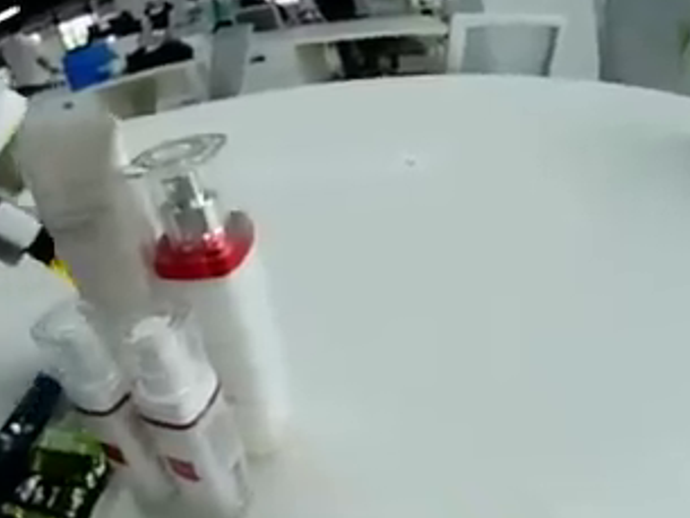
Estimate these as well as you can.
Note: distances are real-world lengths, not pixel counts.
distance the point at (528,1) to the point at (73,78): 2721 millimetres
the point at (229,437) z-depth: 193 millimetres
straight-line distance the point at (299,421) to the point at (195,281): 124 millimetres
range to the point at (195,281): 182 millimetres
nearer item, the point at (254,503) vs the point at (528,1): The point at (254,503)
